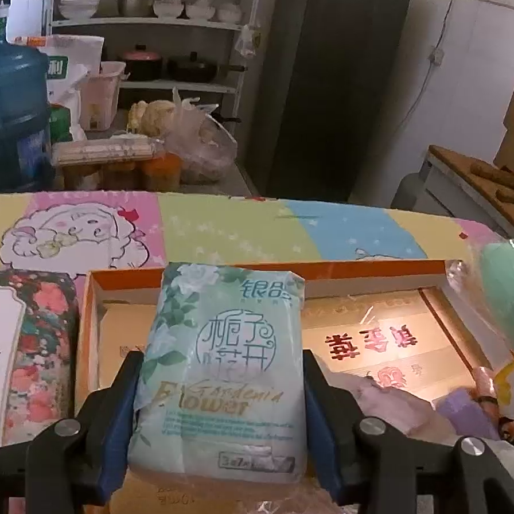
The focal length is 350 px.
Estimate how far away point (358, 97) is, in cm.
158.5
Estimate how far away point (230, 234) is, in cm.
29.4
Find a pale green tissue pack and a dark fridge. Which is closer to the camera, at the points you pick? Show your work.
Pale green tissue pack: pixel (219, 391), depth ≈ 9.6 cm
Dark fridge: pixel (341, 2), depth ≈ 122.6 cm
Compare the depths: 9.6 < 122.6
Closer: pale green tissue pack
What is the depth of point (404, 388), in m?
0.191
